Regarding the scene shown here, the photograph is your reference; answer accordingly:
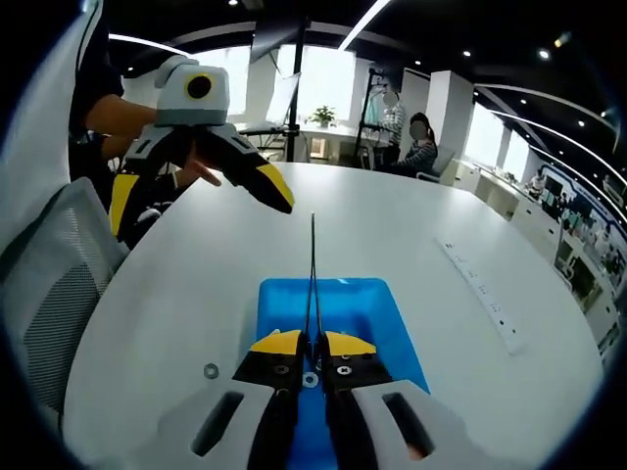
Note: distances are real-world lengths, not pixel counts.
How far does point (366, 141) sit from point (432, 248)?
199.8cm

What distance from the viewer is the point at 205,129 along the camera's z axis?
0.163 m

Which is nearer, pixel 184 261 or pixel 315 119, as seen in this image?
pixel 184 261

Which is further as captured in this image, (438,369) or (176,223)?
(176,223)

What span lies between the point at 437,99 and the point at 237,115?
4084 mm

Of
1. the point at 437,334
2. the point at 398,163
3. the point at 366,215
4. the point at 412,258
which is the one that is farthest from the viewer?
the point at 398,163

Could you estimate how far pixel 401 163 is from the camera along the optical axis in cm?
191.1

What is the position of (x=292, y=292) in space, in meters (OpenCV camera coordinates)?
(-0.020, 0.049, 0.186)

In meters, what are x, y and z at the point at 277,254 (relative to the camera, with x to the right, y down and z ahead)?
(-0.053, 0.021, 0.293)

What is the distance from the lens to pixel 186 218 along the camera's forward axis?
0.340 metres

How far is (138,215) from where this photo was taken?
562mm

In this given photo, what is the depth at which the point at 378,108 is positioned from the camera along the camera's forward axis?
154.4 centimetres

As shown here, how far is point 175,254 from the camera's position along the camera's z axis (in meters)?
0.260

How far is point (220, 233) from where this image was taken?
316mm

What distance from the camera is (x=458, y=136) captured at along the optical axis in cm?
304.2

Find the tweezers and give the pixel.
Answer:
(313, 274)

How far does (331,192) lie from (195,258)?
36.0cm

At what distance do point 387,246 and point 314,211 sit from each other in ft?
0.529

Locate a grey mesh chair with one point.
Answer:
[49,274]
